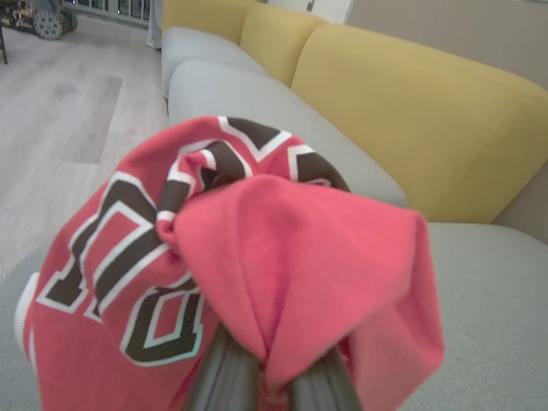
Of the point at x=103, y=19 and the point at x=68, y=138, the shallower in depth is the point at x=68, y=138.
The straight-line distance between the point at x=219, y=14 and the point at x=202, y=47 is 0.83 m.
The straight-line distance between the point at x=495, y=153 and the point at x=260, y=81 is 0.95 m.
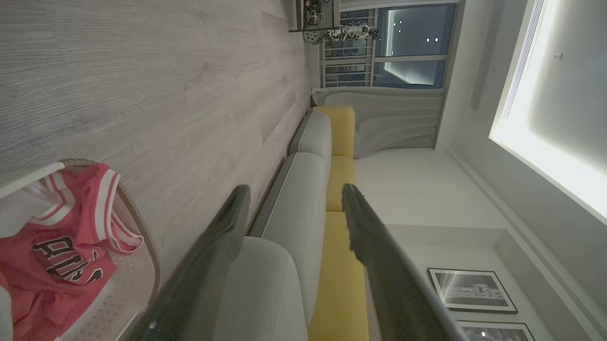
Of the basket at x=144, y=251 and the clothing at x=57, y=256, the shallower in depth is the clothing.
The straight-line distance between the basket at x=144, y=251 and the clothing at x=57, y=256 is 0.15 m.
The straight-line distance between the point at x=333, y=215 and the point at x=113, y=177 is 1.94 m.
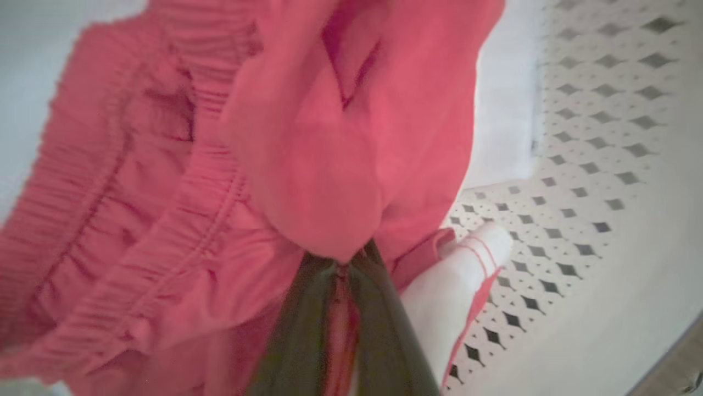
Of the point at x=526, y=104 and the point at x=538, y=40, the shallower in depth is the point at x=538, y=40.
The straight-line distance between the point at x=526, y=104 and the point at x=538, y=40 is 0.03 m.
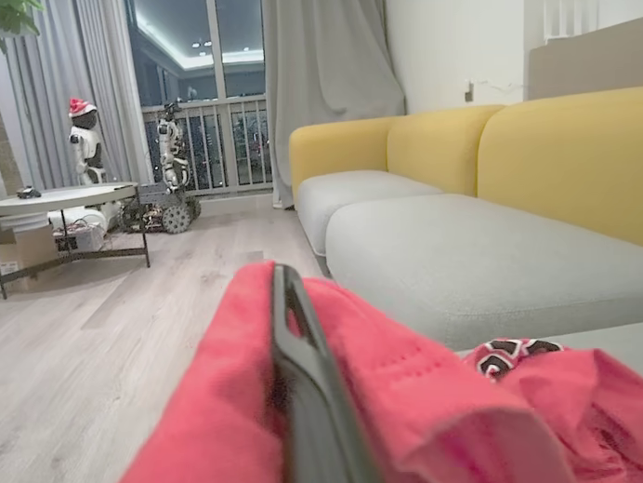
Of the point at x=157, y=350 and the point at x=290, y=23, the shallower in depth is the point at x=157, y=350.
The straight-line distance between the point at x=414, y=311 and the point at x=117, y=253 is 2.06 m.
